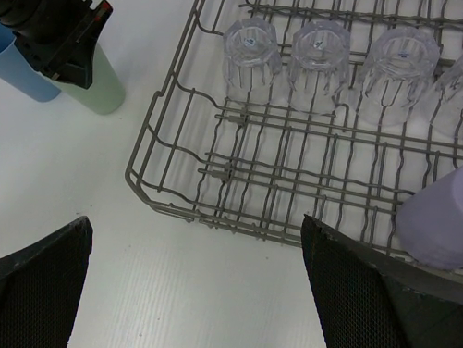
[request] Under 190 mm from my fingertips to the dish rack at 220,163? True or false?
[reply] false
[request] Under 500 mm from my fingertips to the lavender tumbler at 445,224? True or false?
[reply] true
